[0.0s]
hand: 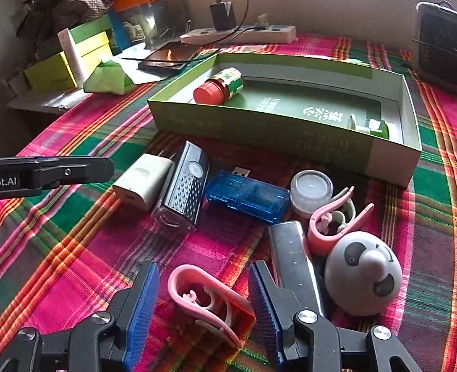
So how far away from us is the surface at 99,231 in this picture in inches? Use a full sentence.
From where the picture was taken, the surface at 99,231 is about 6.8 inches away.
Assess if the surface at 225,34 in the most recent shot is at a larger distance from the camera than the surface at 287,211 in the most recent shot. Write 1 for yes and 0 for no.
1
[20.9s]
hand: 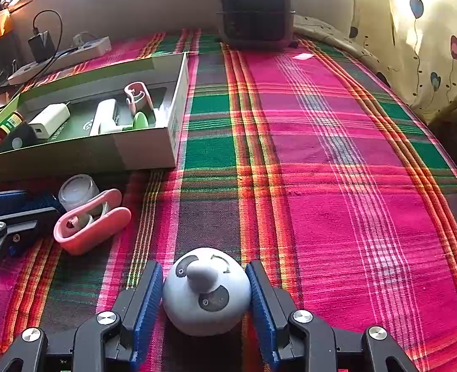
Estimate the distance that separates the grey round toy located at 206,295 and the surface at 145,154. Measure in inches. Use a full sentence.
In the real scene, the grey round toy located at 206,295 and the surface at 145,154 are separated by 4.3 inches, point to point.
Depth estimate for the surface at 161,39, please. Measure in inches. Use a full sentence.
Seen from the camera, the surface at 161,39 lies at a depth of 17.5 inches.
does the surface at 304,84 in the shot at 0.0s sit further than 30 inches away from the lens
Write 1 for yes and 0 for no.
0
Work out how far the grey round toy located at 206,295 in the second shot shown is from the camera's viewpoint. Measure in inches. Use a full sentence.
The camera's distance to the grey round toy located at 206,295 in the second shot shown comes out to 3.8 inches.
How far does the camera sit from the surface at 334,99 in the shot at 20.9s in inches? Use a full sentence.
From where the picture was taken, the surface at 334,99 in the shot at 20.9s is about 9.8 inches away.
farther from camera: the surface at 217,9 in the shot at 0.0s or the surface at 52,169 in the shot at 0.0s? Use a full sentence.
Between the surface at 217,9 in the shot at 0.0s and the surface at 52,169 in the shot at 0.0s, the greater distance from the camera belongs to the surface at 217,9 in the shot at 0.0s.
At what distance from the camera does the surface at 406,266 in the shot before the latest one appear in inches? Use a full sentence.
The surface at 406,266 in the shot before the latest one sits 4.8 inches from the camera.
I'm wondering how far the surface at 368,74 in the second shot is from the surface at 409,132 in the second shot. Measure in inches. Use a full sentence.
From the surface at 409,132 in the second shot to the surface at 368,74 in the second shot it is 6.0 inches.
